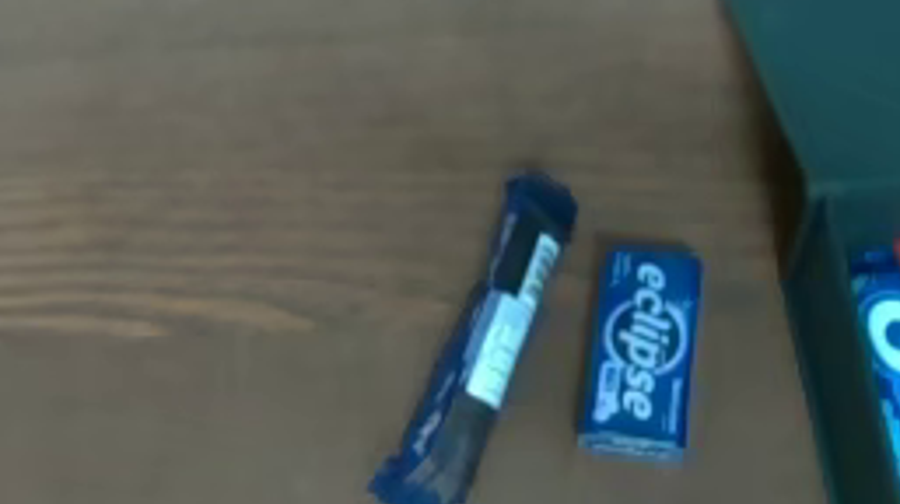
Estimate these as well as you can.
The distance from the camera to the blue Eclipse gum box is 17.5 inches.
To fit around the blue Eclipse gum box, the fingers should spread 1.5 inches.
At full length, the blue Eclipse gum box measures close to 3.1 inches.
